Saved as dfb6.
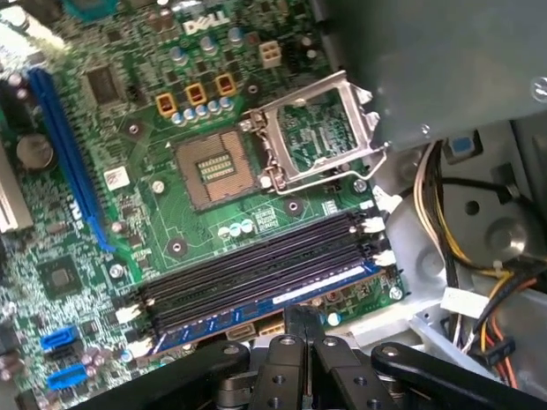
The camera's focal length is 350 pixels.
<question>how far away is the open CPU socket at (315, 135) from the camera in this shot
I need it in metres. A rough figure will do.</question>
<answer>Roughly 0.21 meters from the viewpoint.</answer>
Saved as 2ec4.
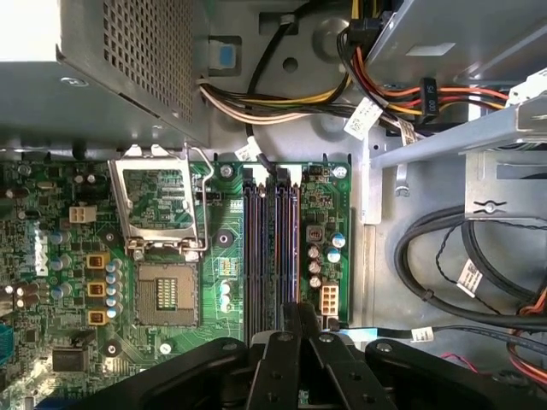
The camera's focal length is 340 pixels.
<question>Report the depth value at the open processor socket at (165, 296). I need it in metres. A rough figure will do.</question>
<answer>Roughly 0.22 meters from the viewpoint.</answer>
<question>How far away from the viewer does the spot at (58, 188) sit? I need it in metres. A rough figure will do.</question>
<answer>Roughly 0.22 meters from the viewpoint.</answer>
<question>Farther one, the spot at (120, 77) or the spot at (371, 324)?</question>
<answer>That's the spot at (371, 324).</answer>
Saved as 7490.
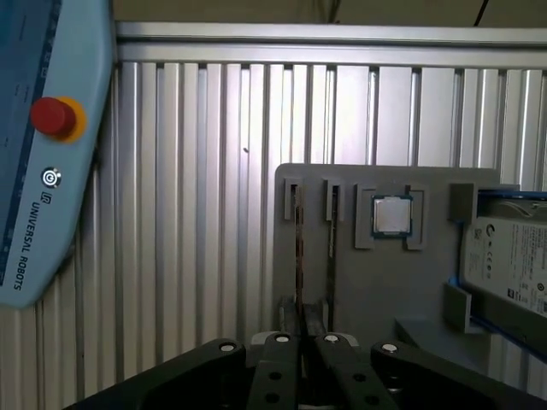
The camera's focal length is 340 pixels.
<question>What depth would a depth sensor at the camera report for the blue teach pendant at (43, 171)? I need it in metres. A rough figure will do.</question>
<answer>The camera is 0.28 meters from the blue teach pendant at (43, 171).</answer>
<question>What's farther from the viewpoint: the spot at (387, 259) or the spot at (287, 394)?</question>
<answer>It's the spot at (387, 259).</answer>
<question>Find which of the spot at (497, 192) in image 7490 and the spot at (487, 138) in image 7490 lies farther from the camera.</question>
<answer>The spot at (487, 138) in image 7490, by depth.</answer>
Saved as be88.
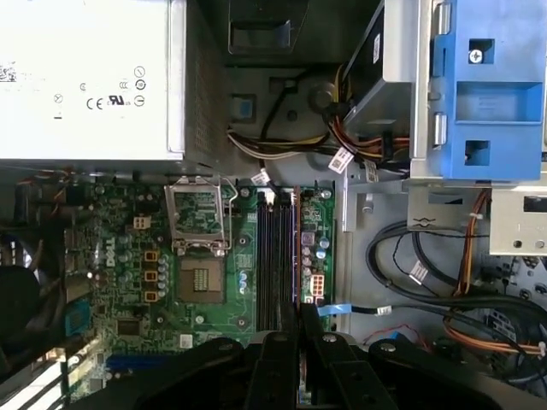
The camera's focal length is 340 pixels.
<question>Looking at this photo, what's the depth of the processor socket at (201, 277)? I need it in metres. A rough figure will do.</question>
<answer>Around 0.31 meters.</answer>
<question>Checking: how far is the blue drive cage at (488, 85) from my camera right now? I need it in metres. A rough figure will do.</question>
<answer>0.15 meters.</answer>
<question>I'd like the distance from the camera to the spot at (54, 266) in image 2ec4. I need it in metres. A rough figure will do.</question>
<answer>It's roughly 0.21 meters from the lens.</answer>
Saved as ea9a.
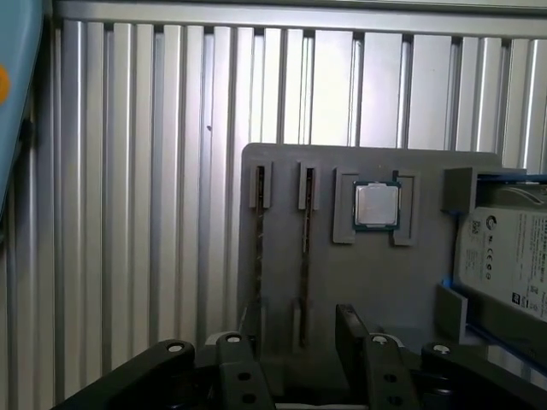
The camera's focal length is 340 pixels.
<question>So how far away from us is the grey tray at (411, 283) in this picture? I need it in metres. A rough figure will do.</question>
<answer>Depth: 0.27 meters.</answer>
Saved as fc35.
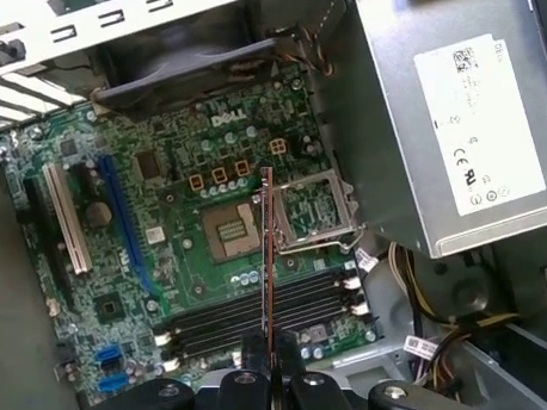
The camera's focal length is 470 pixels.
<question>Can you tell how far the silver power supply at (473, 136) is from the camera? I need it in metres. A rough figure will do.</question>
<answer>0.23 meters or so.</answer>
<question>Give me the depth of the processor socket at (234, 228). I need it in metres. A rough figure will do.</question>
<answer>It's 0.36 meters away.</answer>
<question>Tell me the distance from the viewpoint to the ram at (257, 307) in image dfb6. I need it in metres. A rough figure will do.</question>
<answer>About 0.19 meters.</answer>
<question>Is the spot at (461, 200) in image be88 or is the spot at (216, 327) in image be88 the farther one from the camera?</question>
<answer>The spot at (216, 327) in image be88 sits farther back.</answer>
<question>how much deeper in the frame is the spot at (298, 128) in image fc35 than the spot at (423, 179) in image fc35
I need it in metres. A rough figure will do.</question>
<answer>It's 0.13 meters farther away.</answer>
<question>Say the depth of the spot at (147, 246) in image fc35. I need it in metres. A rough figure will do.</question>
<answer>Depth: 0.36 meters.</answer>
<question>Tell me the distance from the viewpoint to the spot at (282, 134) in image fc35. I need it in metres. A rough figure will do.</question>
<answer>Somewhere near 0.36 meters.</answer>
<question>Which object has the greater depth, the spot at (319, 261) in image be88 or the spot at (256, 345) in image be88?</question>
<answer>Looks like the spot at (319, 261) in image be88.</answer>
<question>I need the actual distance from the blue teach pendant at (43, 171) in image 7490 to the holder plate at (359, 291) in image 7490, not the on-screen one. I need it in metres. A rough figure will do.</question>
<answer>About 0.30 meters apart.</answer>
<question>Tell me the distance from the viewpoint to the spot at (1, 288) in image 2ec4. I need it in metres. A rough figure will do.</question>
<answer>0.22 meters, roughly.</answer>
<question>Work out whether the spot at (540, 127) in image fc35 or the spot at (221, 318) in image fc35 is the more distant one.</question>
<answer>The spot at (221, 318) in image fc35, I'd say.</answer>
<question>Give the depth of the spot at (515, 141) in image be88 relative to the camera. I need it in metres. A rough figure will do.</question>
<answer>0.14 meters, roughly.</answer>
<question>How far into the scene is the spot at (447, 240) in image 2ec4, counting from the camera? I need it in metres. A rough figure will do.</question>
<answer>Looks like 0.23 meters.</answer>
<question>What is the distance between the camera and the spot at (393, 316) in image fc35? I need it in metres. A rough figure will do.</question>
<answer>Around 0.39 meters.</answer>
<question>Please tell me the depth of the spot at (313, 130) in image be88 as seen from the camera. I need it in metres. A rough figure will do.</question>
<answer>I'd estimate 0.31 meters.</answer>
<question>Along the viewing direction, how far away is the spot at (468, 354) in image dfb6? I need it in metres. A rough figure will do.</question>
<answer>Depth: 0.20 meters.</answer>
